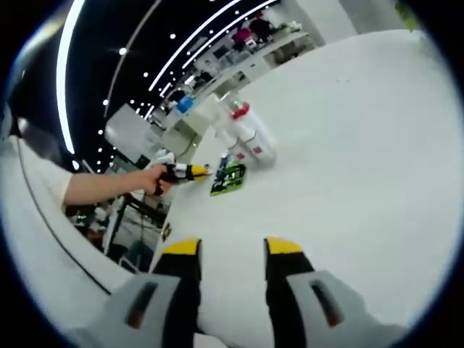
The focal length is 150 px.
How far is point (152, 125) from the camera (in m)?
3.59
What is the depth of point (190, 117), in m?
2.78
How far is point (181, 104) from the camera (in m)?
2.70
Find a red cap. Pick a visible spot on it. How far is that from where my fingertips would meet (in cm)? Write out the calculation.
Where the fingertips would meet: pixel (245, 233), depth ~ 12.8 cm
Red cap: pixel (242, 112), depth ~ 27.0 cm
Ahead = object depth - fingertip depth = 27.0 - 12.8 = 14.2 cm
Right of the fingertips ~ 0.6 cm
Down from the fingertips ~ -16.8 cm
Straight-line distance = sqrt(ahead**2 + right**2 + down**2) = sqrt(14.2**2 + 0.6**2 + (-16.8)**2) = 22.0 cm
